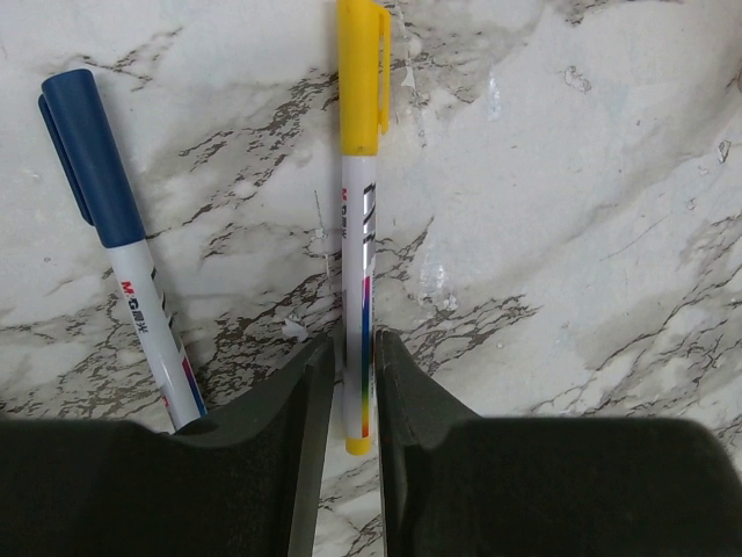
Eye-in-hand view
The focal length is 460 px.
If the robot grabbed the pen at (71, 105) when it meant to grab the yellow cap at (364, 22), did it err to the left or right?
left
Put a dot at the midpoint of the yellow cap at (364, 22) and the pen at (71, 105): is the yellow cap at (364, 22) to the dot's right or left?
right
